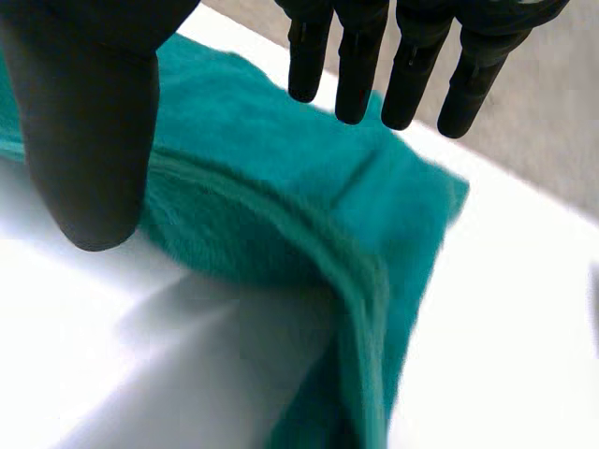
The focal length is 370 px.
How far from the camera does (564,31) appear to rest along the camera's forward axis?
1.577ft

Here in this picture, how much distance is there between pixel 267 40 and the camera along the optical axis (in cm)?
69.0

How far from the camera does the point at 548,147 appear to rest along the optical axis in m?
0.533

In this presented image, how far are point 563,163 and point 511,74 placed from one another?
15.0 centimetres

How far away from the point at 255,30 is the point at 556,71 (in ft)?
1.677

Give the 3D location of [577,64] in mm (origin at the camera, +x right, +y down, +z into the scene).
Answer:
(373, -209, 486)

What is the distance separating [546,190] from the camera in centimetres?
55.2

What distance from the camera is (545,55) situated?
0.500 metres

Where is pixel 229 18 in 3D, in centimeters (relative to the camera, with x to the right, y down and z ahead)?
(-13.2, -40.3, 72.6)

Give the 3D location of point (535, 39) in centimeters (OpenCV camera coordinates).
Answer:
(32.7, -24.9, 49.9)

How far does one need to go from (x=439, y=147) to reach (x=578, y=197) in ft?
0.708

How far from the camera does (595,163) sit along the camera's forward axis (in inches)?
20.13

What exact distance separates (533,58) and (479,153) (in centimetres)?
14.6

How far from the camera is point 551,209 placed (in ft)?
1.634

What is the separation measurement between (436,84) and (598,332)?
1.407 feet

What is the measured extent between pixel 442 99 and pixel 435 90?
0.018 meters

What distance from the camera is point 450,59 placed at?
561 millimetres

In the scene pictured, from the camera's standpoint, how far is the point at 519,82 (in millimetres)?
524
